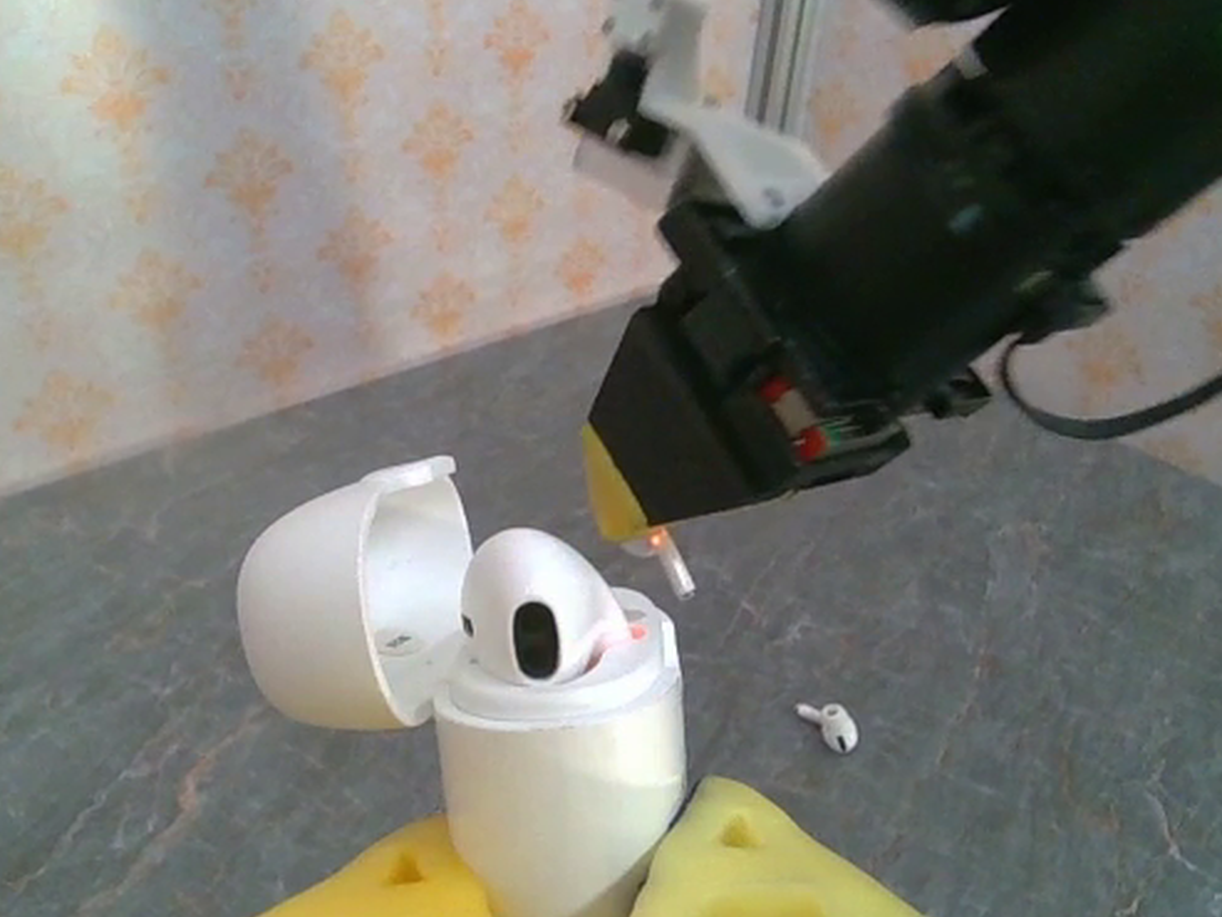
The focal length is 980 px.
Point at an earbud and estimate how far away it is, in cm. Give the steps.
Pixel: (544, 618)
Edges: (480, 549), (583, 673)
Size in pixels = √((583 − 480)² + (673 − 549)²) = 161 px
Physical size ≈ 1.3 cm
Distance from the camera = focal length × physical size ÷ size in pixels = 980 × 1.3 ÷ 161 = 7.9 cm
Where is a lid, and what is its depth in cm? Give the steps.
Pixel: (350, 583)
Edges: (334, 492), (387, 727)
Size in pixels = √((387 − 334)² + (727 − 492)²) = 241 px
Physical size ≈ 2.0 cm
Distance from the camera = focal length × physical size ÷ size in pixels = 980 × 2.0 ÷ 241 = 8.1 cm
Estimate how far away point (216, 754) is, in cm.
43.3
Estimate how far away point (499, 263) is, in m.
0.78
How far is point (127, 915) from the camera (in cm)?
36.8
